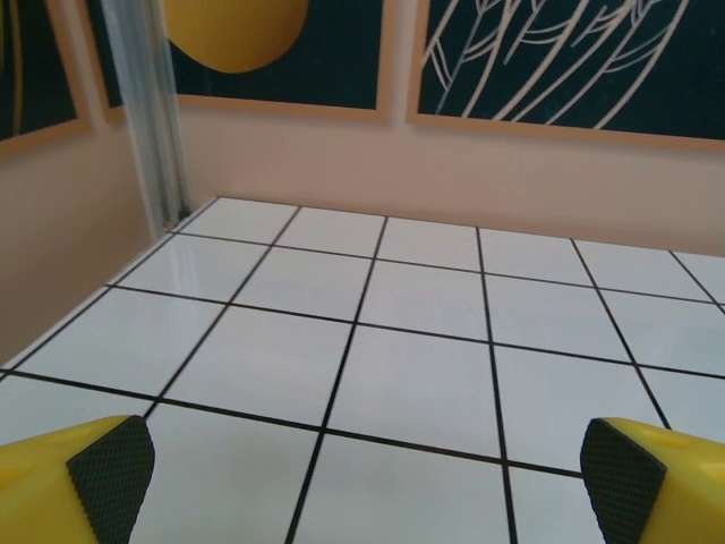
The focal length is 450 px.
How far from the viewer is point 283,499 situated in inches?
8.48

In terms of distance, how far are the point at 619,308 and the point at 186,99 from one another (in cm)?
46.9

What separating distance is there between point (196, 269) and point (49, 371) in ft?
0.461

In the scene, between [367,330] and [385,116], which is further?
[385,116]

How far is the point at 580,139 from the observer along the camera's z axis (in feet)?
1.451

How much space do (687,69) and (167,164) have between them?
0.519 meters

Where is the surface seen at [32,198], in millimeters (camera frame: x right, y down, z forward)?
(-253, -58, 341)

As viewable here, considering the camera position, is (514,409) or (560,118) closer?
(514,409)

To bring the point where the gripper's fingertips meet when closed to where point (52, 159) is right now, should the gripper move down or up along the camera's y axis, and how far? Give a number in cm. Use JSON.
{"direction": "up", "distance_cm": 12.8}

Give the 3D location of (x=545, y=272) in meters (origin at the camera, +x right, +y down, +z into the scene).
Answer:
(0.172, -0.002, 0.415)

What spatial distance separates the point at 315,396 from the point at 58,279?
250 mm

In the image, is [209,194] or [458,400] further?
[209,194]

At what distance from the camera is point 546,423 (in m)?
0.263

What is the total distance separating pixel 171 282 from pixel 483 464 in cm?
27.6

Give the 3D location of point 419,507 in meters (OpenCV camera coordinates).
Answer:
(0.029, 0.112, 0.215)

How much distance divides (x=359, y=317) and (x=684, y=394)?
8.77 inches

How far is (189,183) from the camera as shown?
1.732 ft

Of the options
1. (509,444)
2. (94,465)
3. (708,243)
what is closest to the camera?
(94,465)

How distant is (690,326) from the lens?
35.2 centimetres

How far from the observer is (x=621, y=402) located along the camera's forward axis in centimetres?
27.9

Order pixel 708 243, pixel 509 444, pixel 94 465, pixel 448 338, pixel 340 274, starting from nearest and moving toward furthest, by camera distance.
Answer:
pixel 94 465 < pixel 509 444 < pixel 448 338 < pixel 340 274 < pixel 708 243

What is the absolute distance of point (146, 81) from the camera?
0.438 metres

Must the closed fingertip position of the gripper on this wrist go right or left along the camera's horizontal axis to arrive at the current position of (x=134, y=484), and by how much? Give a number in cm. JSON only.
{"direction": "left", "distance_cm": 4.6}

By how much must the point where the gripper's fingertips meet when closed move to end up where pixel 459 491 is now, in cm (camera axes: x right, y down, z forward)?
(4.8, 7.4, 13.0)

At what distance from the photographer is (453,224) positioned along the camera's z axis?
0.492 m

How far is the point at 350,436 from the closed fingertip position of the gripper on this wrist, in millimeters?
165

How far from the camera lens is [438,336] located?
1.078 ft
